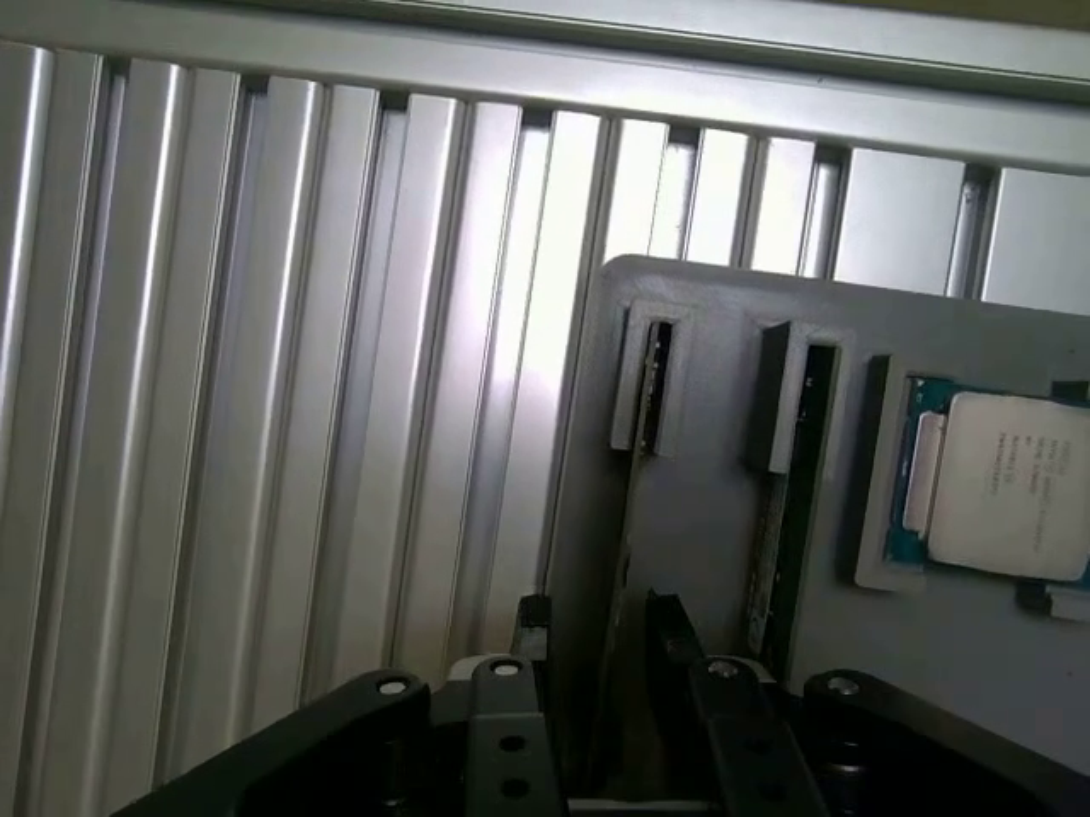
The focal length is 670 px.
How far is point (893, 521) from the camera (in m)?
0.161
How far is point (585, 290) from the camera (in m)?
0.183
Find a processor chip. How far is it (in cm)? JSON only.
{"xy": [1012, 492], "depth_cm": 15.7}
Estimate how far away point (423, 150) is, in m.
0.184
